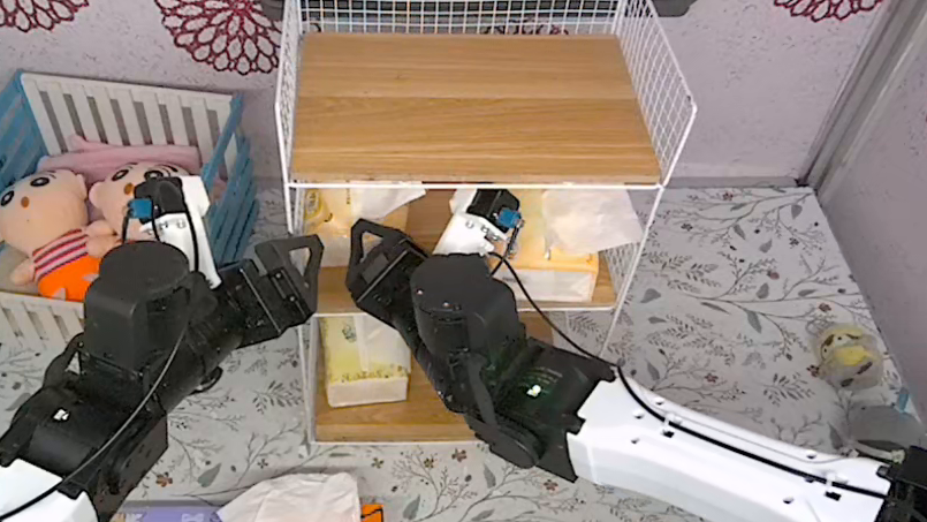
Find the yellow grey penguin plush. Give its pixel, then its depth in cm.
(850, 355), 99.7 cm
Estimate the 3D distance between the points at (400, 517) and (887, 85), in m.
0.84
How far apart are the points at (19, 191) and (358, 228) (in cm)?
50.0
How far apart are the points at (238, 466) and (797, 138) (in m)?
0.92
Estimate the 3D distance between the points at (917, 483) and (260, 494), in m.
0.57
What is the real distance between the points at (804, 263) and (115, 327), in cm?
97.3
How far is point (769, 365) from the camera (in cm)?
104.9
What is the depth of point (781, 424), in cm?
100.0
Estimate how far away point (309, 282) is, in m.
0.68
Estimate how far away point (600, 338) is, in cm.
108.1
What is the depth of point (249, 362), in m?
1.05
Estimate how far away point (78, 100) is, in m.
1.08
